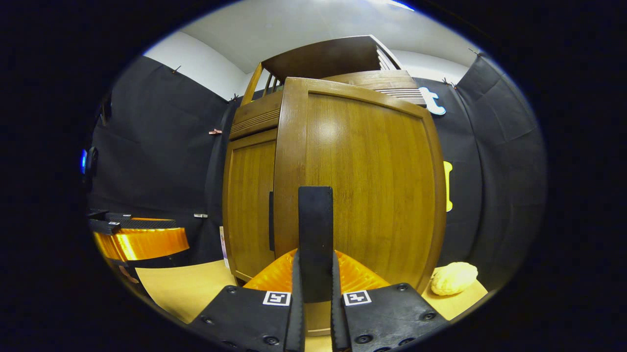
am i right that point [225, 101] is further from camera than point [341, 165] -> Yes.
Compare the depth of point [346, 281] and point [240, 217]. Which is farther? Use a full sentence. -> Between point [346, 281] and point [240, 217], the object deeper in the scene is point [240, 217].
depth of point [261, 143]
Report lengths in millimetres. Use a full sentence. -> As far as I can tell, point [261, 143] is 377 millimeters from the camera.
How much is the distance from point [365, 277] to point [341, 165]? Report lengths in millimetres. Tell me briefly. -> The estimated distance from point [341, 165] to point [365, 277] is 131 millimeters.
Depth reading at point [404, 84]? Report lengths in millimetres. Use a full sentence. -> The estimated depth of point [404, 84] from the camera is 250 millimeters.
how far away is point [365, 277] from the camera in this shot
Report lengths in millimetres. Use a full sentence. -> The distance from the camera to point [365, 277] comes out to 82 millimeters.
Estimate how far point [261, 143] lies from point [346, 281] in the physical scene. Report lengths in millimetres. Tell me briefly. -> Going straight from point [346, 281] to point [261, 143] covers 382 millimeters.
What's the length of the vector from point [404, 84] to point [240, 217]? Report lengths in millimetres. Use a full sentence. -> Measured point to point, point [404, 84] and point [240, 217] are 552 millimeters apart.
